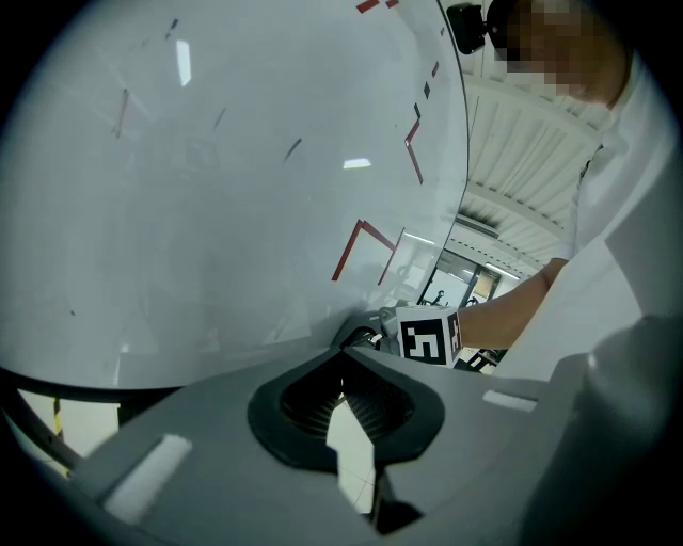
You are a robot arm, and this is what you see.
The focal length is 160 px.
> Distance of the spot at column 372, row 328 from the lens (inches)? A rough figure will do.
9
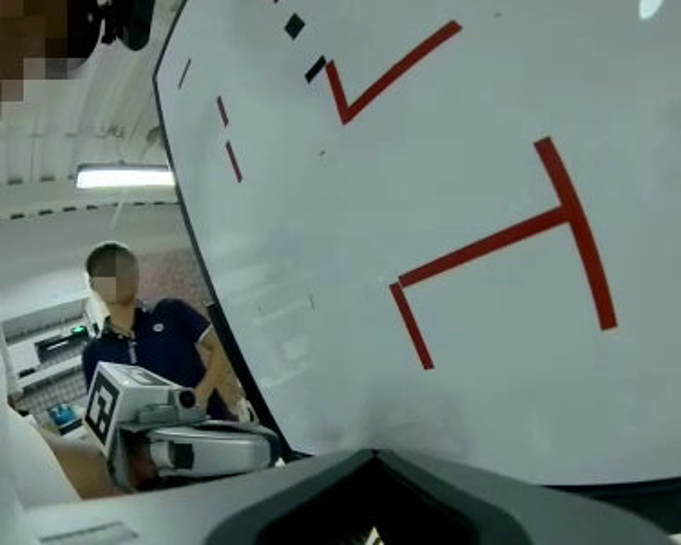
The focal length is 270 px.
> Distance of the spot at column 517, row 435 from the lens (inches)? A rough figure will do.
7
